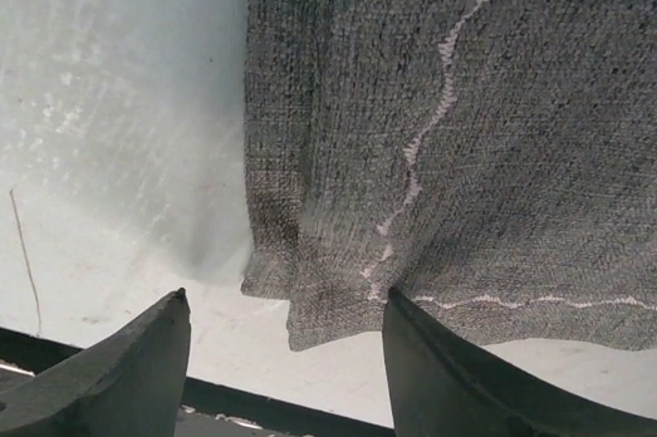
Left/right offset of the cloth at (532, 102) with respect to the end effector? right 46 mm
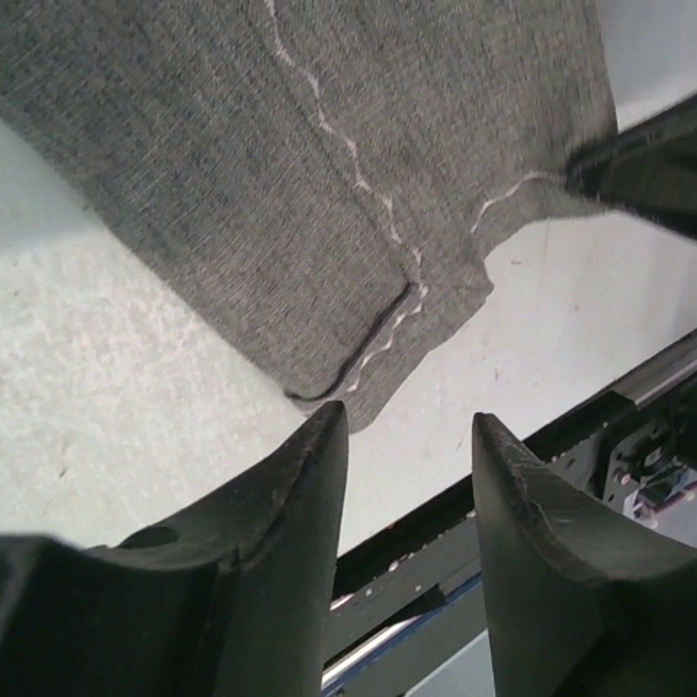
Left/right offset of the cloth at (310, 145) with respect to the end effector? left 30 mm
